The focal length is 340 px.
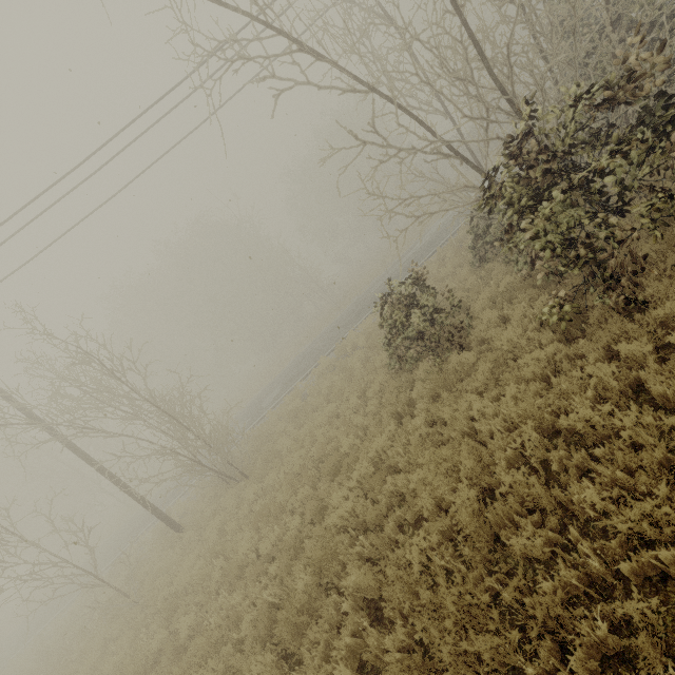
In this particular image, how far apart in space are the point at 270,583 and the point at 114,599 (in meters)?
11.1

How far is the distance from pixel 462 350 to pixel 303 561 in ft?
19.6

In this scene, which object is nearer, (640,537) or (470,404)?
(640,537)

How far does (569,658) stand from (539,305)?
238 inches

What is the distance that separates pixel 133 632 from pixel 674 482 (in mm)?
13245

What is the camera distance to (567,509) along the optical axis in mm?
4270

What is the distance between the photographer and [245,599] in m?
7.51

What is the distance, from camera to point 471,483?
5.34 m

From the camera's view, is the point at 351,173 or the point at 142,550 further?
the point at 351,173

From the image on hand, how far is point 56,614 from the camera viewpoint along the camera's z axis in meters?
19.5

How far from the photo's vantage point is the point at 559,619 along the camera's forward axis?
130 inches

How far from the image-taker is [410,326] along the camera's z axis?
859 cm

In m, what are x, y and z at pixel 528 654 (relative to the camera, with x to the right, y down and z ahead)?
(1.90, 3.14, 3.34)

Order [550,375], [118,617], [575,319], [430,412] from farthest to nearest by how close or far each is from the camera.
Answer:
[118,617] > [430,412] > [575,319] > [550,375]

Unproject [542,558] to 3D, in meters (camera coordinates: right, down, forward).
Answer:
(2.45, 2.64, 4.03)

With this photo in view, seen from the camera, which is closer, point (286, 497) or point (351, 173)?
point (286, 497)

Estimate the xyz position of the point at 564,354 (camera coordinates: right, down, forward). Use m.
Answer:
(4.02, 0.31, 5.97)

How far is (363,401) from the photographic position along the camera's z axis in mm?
11133

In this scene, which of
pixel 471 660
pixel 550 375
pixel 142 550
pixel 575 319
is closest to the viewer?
pixel 471 660

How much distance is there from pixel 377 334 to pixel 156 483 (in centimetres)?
1031

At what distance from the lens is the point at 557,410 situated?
5086mm

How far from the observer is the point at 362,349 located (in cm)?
1477
